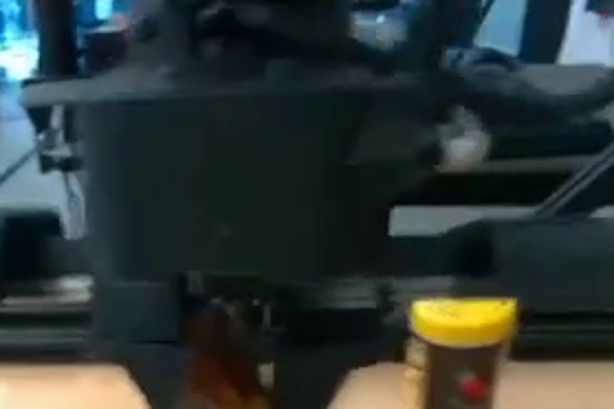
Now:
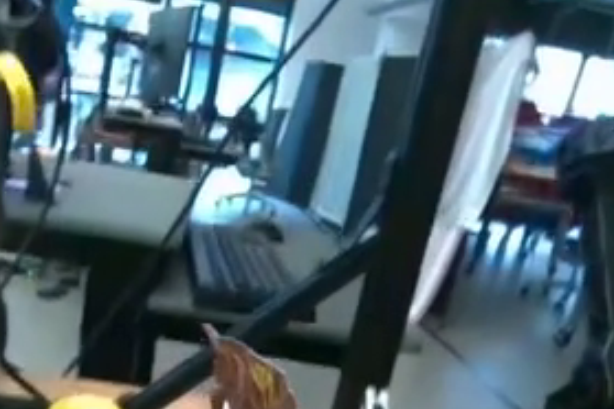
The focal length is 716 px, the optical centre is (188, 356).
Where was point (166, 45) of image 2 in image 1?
out of view
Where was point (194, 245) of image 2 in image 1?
hidden
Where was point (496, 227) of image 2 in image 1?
out of view
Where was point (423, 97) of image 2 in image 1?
out of view
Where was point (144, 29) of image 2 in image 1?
out of view
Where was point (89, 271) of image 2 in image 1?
hidden
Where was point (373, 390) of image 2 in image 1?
out of view
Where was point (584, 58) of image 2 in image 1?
out of view
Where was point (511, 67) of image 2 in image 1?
out of view
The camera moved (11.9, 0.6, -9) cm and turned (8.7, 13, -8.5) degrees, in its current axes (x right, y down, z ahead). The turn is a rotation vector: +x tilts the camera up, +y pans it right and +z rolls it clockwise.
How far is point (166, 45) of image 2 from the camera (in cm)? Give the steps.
Same point in image 1: out of view, so can't triangulate
Depth ≈ 346.6 cm
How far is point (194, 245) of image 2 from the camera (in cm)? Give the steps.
Same point in image 1: hidden, so can't triangulate
Depth ≈ 106.3 cm
